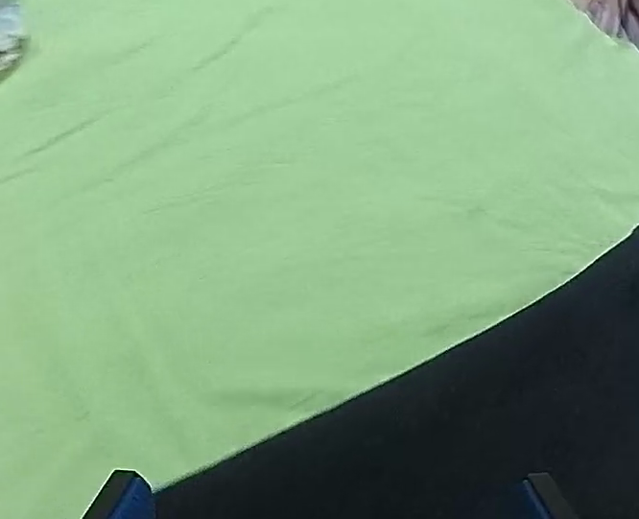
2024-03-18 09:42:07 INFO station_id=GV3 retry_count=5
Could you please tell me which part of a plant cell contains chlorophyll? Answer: The chloroplast
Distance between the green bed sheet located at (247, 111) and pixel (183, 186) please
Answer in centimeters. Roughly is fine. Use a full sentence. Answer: The estimated distance from pixel (183, 186) to the green bed sheet located at (247, 111) is 8 centimeters.
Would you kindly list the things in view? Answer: There is a green cloth, a dark surface, two gripper tips, and small bits of other material in the top corners.
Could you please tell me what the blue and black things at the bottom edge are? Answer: The gripper's fingertips
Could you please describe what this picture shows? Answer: A smooth, lightly creased piece of light green fabric fills most of the view, with a dark area at the lower right and two dark blue and black gripper tips at the bottom edge.
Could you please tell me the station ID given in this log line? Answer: GV3
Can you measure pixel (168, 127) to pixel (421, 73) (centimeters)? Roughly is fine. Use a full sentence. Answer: Pixel (421, 73) lies at a distance from pixel (168, 127) of about 20 centimeters.
